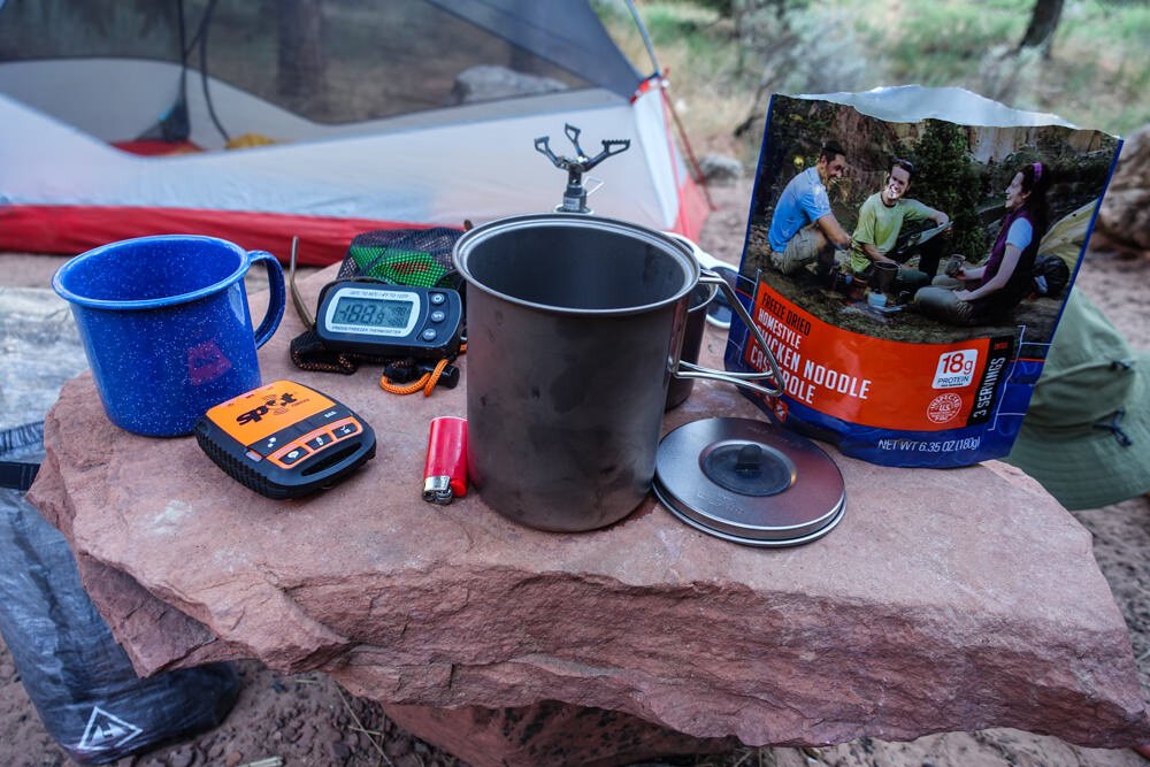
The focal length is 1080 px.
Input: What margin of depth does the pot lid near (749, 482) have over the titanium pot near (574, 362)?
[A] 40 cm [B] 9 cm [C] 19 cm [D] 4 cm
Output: [B]
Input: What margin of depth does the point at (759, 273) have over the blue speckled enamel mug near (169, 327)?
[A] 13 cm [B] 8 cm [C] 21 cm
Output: [B]
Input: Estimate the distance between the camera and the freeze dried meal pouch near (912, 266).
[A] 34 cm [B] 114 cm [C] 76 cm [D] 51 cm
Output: [D]
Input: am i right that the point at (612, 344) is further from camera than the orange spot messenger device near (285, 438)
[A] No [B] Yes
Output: [A]
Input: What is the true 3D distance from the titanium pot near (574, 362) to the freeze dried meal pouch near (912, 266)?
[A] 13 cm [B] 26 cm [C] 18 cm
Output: [C]
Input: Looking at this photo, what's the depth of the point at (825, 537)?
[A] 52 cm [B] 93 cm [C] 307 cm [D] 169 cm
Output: [A]
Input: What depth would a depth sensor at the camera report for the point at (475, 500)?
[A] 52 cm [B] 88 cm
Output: [A]
